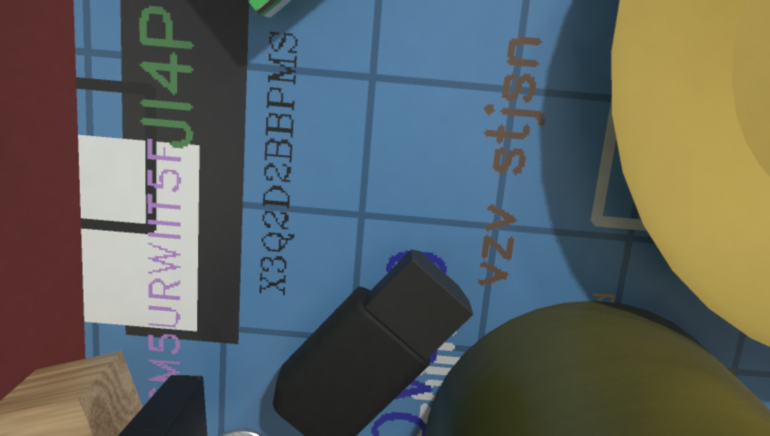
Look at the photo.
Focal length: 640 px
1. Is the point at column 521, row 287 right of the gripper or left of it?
right
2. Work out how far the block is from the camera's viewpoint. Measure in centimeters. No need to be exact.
15
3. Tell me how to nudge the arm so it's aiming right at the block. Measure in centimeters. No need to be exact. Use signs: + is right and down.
[-7, -1]
